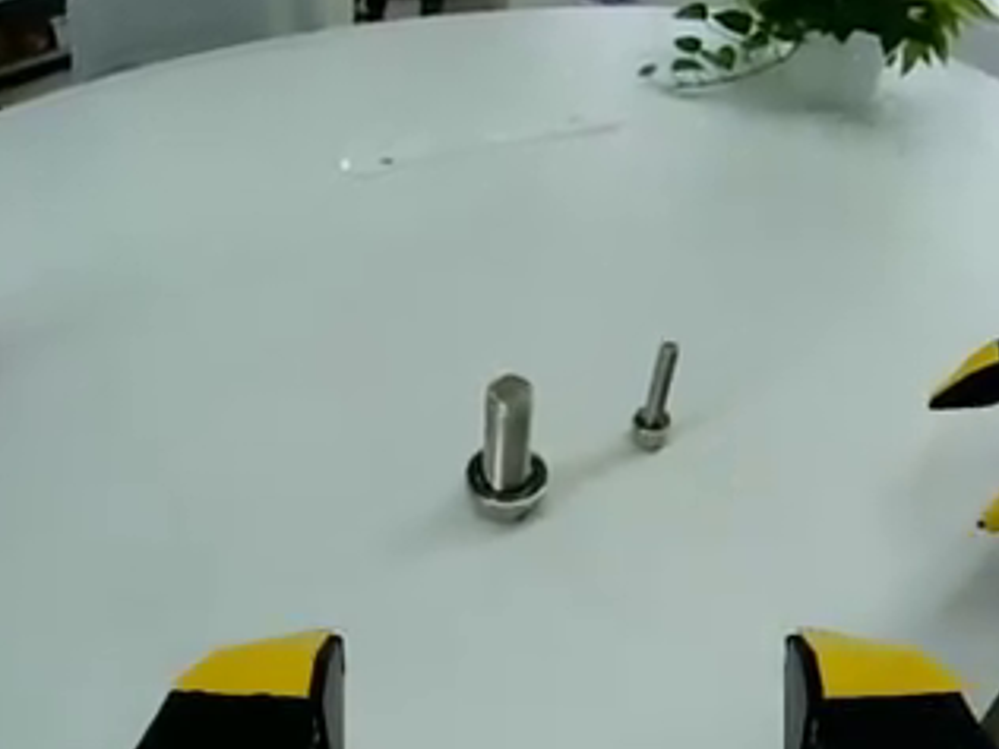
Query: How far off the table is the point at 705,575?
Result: 0cm.
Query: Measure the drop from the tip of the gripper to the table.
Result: 13cm.
